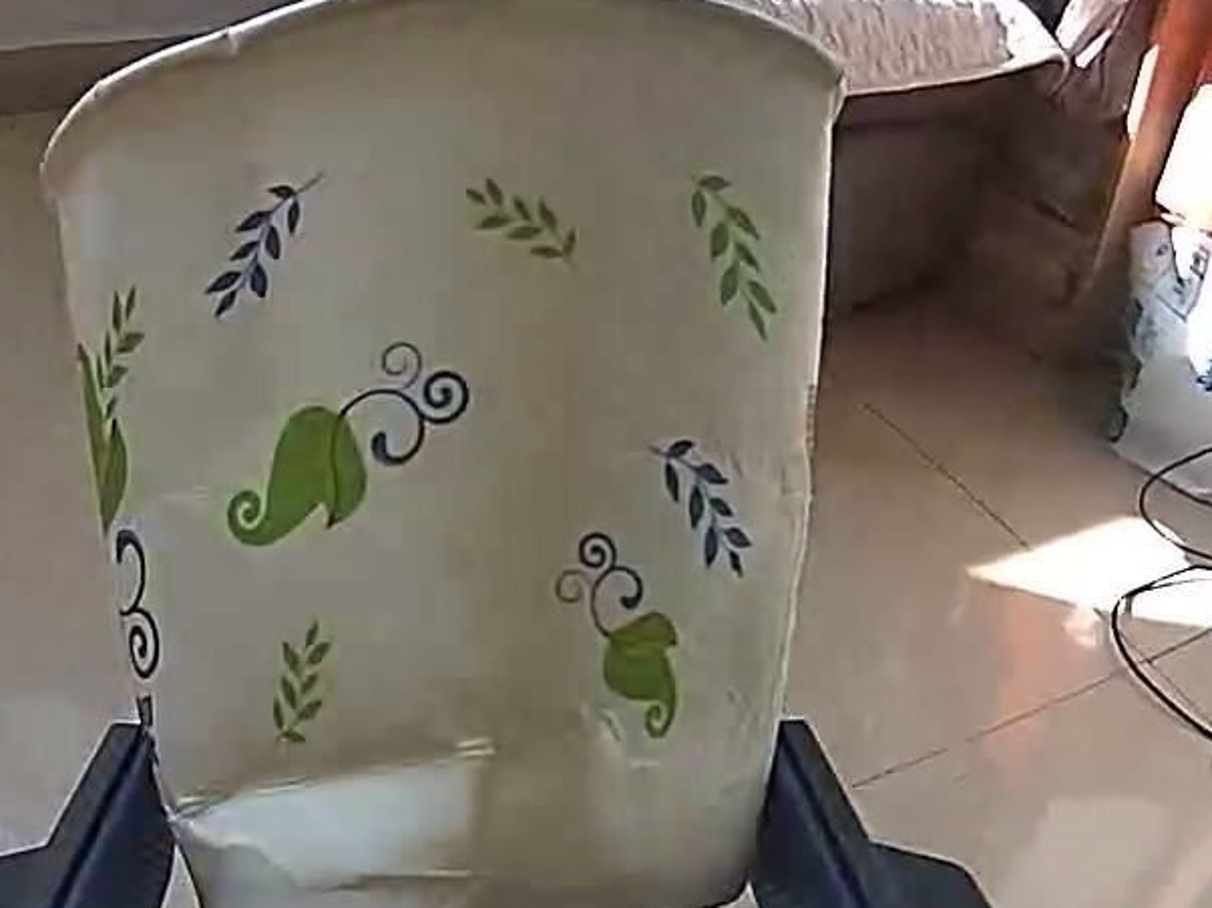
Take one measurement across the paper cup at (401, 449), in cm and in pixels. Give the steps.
Physical span ~ 6.4 cm
Edge pixels: (89, 449), (809, 449)
Span in the image = 809 - 89 = 720 px
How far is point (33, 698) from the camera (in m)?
0.744
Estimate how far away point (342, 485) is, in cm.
9.7
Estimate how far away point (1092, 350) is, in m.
1.217
